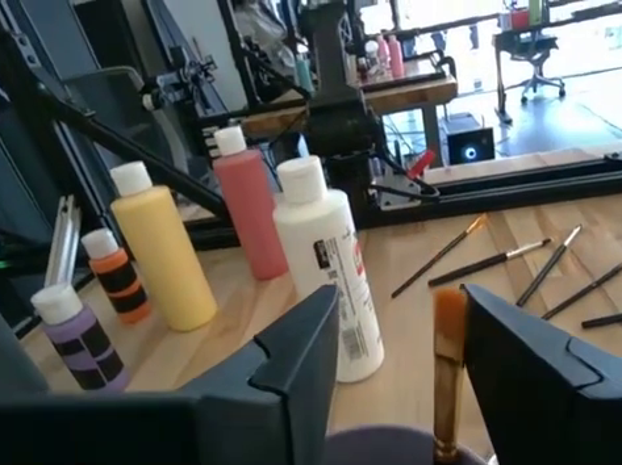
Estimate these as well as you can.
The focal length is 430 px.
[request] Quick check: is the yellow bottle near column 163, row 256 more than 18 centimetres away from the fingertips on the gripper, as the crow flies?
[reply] Yes
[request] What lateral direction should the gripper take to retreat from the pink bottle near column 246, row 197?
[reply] right
